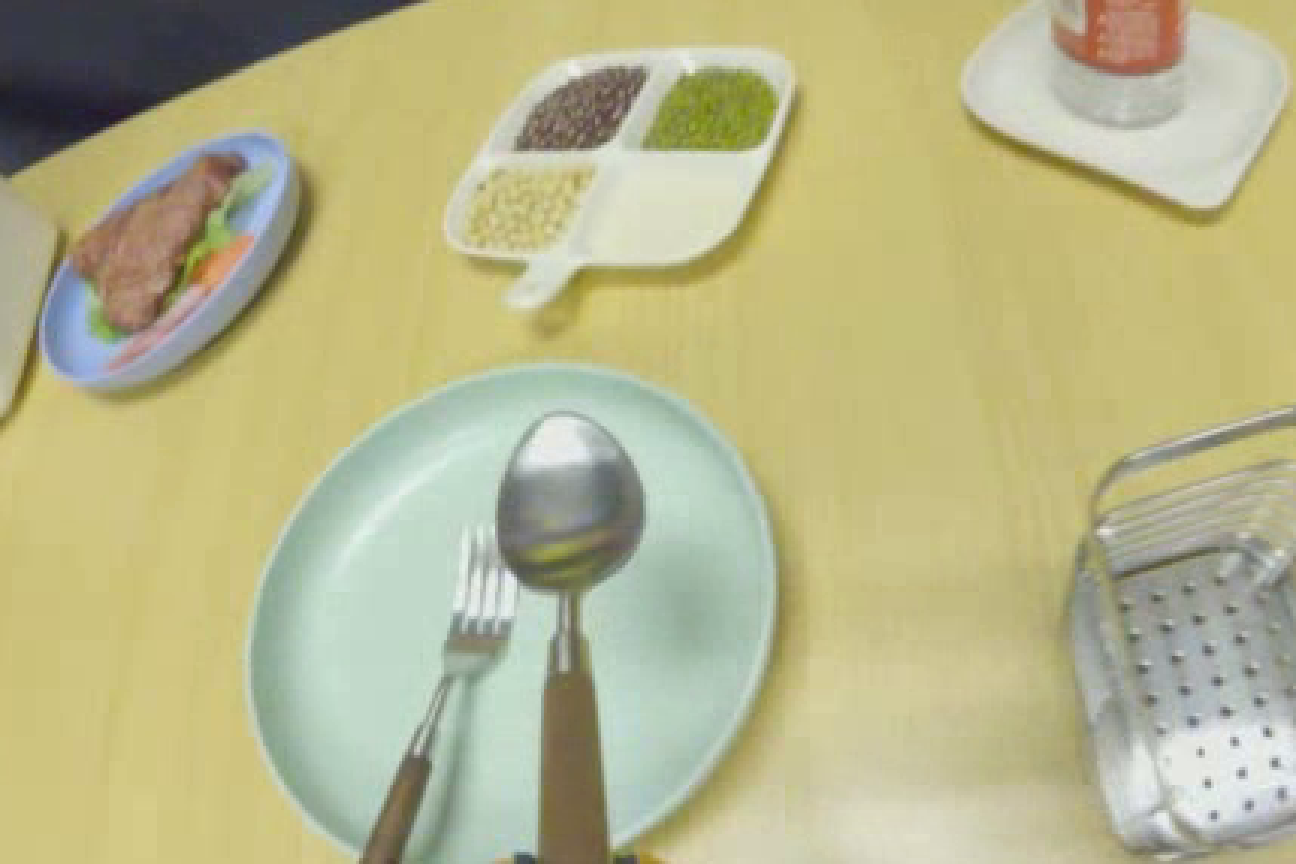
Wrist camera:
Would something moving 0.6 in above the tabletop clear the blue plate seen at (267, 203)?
no
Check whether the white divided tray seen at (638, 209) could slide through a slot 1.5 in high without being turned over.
yes
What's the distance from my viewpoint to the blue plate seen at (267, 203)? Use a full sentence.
The range from the camera to the blue plate seen at (267, 203) is 21.4 in.
